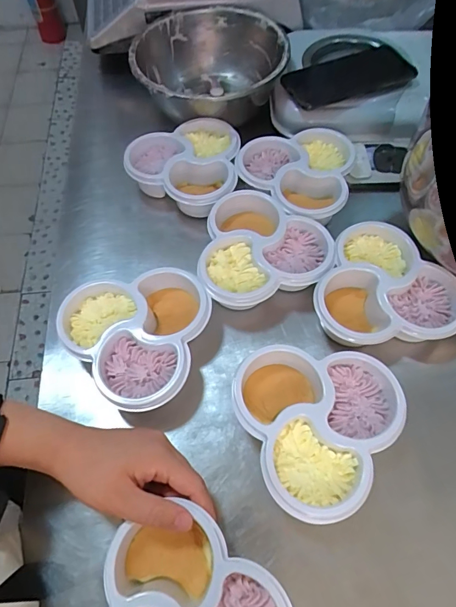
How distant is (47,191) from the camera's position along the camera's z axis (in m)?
1.509

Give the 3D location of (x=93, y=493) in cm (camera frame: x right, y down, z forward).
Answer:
(-9.6, 13.6, 28.9)

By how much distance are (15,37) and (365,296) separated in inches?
87.79

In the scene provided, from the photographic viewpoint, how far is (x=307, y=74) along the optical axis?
0.532m

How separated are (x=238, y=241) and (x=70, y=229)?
0.213m

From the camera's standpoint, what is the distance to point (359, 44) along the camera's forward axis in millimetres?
565

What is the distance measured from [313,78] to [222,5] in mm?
192

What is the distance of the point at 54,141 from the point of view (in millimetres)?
1639

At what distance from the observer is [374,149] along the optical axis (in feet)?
1.741

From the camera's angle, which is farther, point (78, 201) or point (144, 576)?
point (78, 201)

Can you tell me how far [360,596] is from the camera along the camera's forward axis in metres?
0.313

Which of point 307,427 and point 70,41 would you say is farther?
point 70,41

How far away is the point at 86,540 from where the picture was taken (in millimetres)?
332

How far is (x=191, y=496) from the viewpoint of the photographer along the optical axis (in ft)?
1.017

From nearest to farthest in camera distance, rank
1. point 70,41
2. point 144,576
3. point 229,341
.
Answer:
point 144,576 → point 229,341 → point 70,41

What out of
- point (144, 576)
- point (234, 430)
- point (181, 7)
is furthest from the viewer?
point (181, 7)

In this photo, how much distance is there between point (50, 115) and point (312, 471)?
6.018ft

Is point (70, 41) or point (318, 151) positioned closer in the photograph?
point (318, 151)

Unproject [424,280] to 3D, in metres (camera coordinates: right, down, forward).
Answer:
(0.200, -0.024, 0.410)

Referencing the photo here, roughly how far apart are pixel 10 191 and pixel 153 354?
143.9cm

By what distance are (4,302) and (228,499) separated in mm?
1210

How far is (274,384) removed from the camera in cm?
37.7

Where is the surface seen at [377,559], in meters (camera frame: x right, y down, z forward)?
(0.120, 0.207, 0.326)
